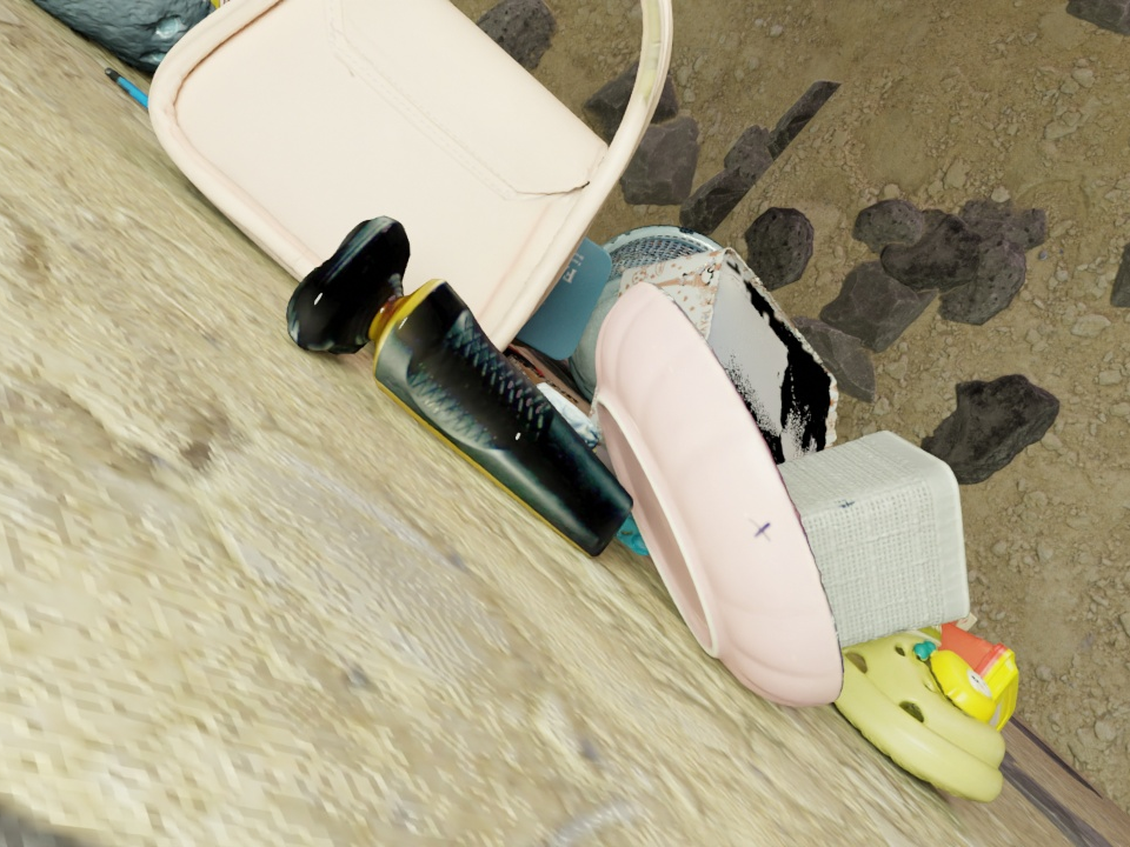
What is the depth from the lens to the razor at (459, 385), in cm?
43.4
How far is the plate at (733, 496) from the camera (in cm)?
45.8
